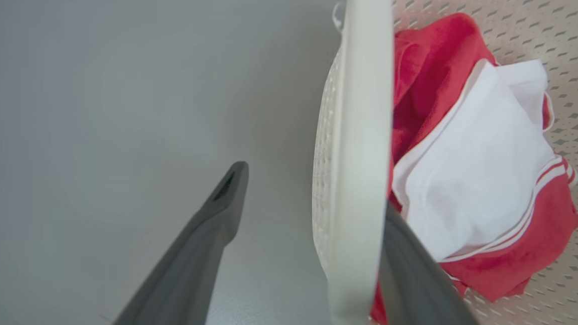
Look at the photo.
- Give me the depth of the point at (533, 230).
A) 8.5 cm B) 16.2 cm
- B) 16.2 cm
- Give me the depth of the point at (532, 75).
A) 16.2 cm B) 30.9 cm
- A) 16.2 cm
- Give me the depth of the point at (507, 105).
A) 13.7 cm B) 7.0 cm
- A) 13.7 cm
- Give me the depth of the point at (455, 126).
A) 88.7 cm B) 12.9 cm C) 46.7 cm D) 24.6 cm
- B) 12.9 cm
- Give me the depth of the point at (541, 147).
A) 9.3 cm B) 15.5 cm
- B) 15.5 cm
